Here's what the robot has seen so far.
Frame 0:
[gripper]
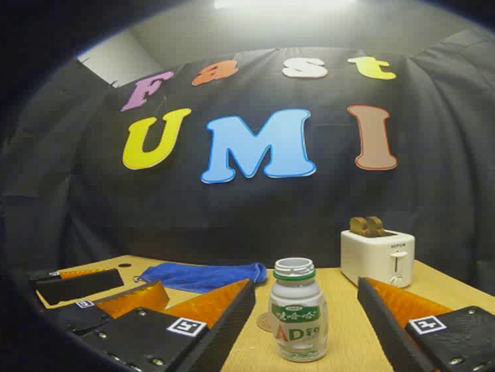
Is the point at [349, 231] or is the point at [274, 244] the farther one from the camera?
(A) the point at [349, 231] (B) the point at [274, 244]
B
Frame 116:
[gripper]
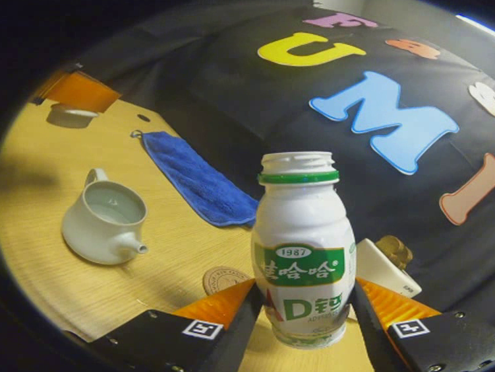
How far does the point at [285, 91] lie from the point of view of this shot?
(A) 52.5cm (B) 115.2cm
A
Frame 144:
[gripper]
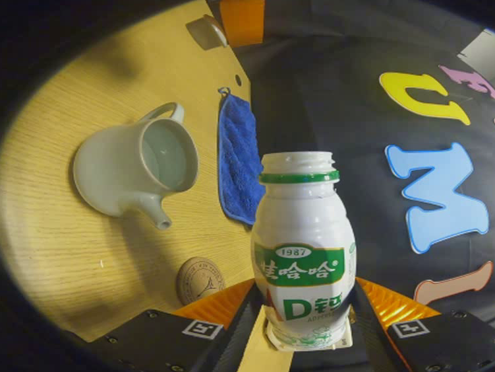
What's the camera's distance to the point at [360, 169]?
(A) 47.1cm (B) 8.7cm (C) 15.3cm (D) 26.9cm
A
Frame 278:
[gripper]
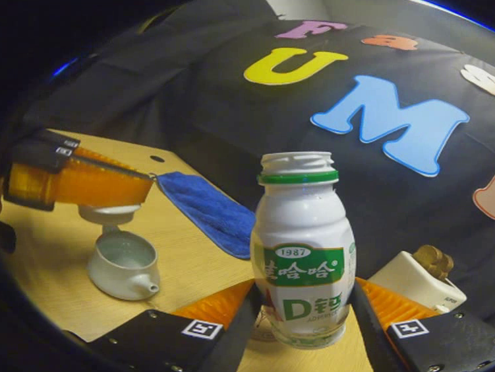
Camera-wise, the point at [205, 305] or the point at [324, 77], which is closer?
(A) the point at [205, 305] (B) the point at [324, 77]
A
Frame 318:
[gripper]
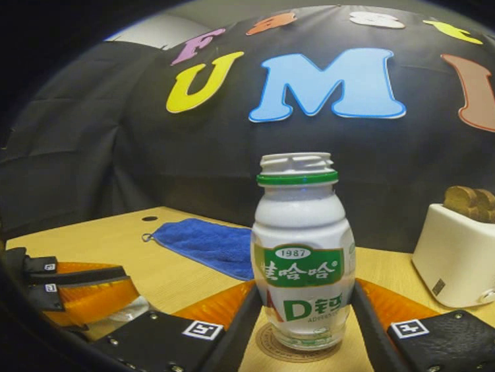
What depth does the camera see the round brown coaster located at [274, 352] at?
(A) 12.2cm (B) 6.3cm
A
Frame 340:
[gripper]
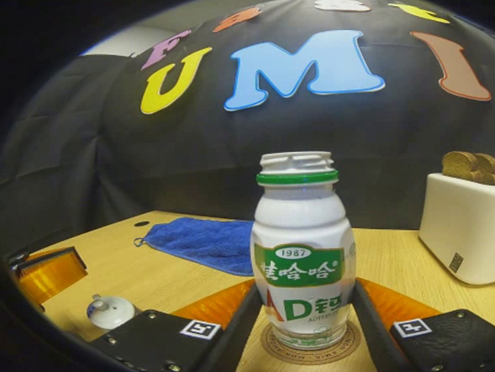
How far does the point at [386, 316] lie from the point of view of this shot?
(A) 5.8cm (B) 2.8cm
A
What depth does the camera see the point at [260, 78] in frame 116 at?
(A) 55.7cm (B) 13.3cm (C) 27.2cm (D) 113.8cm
A
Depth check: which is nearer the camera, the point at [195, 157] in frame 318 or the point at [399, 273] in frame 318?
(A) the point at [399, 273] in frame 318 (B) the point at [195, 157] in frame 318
A
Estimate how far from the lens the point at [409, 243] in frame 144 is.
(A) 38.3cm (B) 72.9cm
A
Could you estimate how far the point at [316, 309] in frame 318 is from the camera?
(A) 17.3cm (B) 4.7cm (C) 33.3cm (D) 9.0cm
D
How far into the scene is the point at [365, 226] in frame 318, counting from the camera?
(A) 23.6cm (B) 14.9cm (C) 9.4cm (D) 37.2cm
D
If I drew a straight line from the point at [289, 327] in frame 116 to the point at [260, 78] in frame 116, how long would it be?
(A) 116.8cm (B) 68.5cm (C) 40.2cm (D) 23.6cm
B
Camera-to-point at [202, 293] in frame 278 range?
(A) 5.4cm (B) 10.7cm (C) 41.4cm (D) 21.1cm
D
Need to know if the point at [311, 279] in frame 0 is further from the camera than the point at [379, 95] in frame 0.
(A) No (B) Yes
A
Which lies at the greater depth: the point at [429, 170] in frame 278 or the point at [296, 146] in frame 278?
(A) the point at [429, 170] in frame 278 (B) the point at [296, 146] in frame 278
B
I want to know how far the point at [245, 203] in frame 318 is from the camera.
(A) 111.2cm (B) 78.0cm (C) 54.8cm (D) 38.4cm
C
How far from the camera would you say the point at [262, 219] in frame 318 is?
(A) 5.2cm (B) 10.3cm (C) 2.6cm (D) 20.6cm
B
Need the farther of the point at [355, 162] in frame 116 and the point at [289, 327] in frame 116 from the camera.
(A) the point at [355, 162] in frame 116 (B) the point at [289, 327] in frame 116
A
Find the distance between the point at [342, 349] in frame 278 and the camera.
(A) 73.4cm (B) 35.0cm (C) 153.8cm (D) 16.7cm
D
